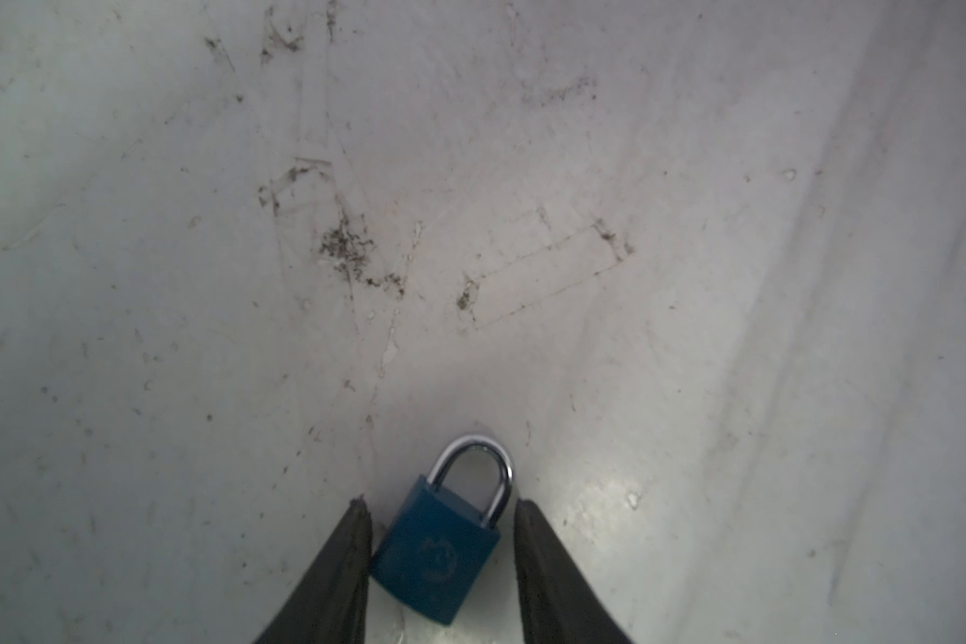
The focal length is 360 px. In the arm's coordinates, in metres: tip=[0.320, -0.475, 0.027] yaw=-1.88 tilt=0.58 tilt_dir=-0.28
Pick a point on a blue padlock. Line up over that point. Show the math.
Blue padlock: pixel (434, 558)
Where the gripper would land: (444, 526)
Error right in the image ~ -0.002 m
Error up in the image ~ -0.005 m
Image right, in the arm's axes = (cos(yaw), sin(yaw)) = (cos(-1.88), sin(-1.88)) = (-0.304, -0.953)
Image up, in the arm's axes = (-sin(yaw), cos(yaw)) = (0.953, -0.304)
Move = error right * image right + error up * image up = -0.002 * (-0.304, -0.953) + (-0.005) * (0.953, -0.304) = (-0.004, 0.003) m
New position = tip + move = (0.320, -0.475) + (-0.004, 0.003) = (0.316, -0.472) m
Distance to move = sqrt((-0.004)**2 + 0.003**2) = 0.005 m
Already lined up (within 0.02 m)? 0.005 < 0.02, so yes
